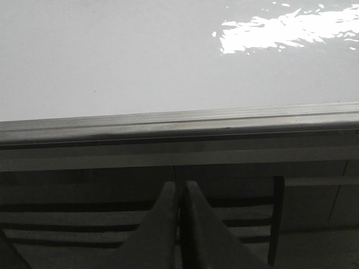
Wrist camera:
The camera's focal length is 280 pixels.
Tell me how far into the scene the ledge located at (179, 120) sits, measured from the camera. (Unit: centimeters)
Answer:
24.3 cm
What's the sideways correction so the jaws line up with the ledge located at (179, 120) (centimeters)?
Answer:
right: 0.2 cm
